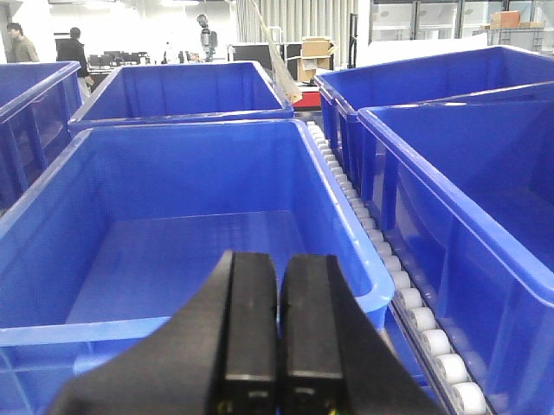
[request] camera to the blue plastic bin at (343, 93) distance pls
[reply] Looks like 1004 mm.
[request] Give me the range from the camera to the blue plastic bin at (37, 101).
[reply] Approximately 838 mm.
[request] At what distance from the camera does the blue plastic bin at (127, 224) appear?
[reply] I'd say 671 mm.
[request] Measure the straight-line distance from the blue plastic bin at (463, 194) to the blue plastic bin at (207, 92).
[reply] Just about 757 mm.
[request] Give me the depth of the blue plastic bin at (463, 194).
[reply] Somewhere near 411 mm.
